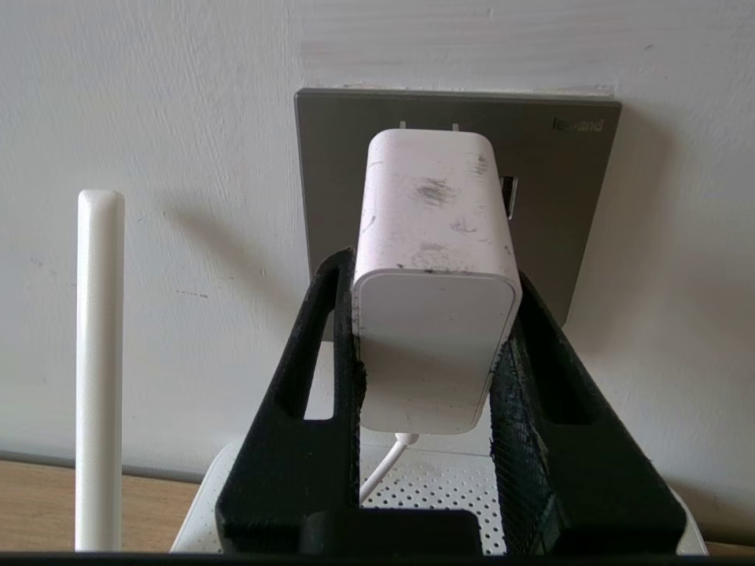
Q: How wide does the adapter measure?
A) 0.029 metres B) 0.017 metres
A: A
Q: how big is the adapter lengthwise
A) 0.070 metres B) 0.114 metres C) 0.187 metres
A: A
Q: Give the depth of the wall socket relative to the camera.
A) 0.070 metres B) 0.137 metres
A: B
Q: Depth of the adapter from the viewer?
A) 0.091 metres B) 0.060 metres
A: A
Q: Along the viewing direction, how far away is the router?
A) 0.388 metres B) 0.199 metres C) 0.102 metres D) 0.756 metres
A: B
